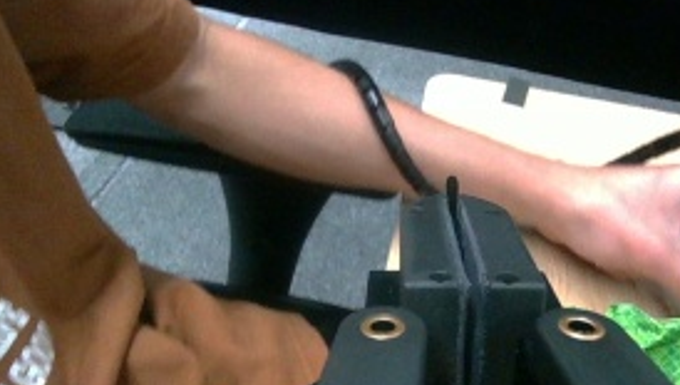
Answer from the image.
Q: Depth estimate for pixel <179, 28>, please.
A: Roughly 0.327 m.
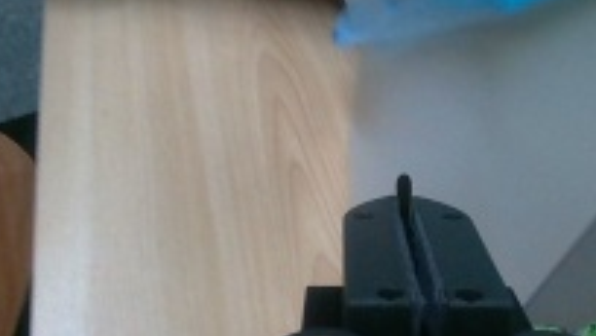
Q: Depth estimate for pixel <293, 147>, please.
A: Roughly 0.343 m.
